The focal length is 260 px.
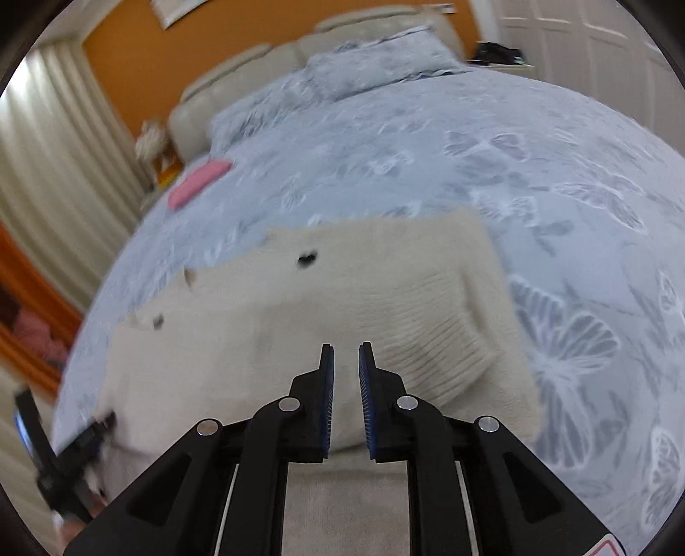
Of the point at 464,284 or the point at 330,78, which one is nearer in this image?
the point at 464,284

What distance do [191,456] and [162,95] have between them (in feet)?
7.047

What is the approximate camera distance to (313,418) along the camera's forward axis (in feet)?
0.244

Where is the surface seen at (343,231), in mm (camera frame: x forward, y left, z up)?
(252, 0, 55)

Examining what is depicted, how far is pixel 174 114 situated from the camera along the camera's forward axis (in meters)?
1.137

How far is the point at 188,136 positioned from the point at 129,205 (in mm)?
663

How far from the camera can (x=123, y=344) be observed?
0.270 m

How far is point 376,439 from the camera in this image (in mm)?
66

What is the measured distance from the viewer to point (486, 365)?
115mm

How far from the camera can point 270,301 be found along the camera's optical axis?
226 mm

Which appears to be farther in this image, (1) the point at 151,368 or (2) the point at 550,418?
(1) the point at 151,368

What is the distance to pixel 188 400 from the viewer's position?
0.590 ft

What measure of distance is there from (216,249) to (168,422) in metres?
0.264

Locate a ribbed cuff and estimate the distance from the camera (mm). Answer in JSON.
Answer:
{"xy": [433, 342], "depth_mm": 139}

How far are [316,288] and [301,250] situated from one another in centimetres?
6.4

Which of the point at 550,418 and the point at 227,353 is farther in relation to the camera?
the point at 227,353

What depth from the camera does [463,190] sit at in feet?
0.840

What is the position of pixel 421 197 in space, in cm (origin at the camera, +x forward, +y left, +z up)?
(27.1, -8.5, 9.9)
